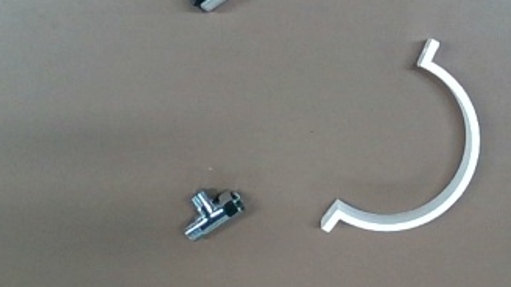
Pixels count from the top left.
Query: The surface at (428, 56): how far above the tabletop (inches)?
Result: ~0.7 in
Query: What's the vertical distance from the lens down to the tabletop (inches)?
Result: ~21.4 in
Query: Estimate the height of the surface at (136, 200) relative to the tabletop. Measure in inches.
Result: ~0.0 in
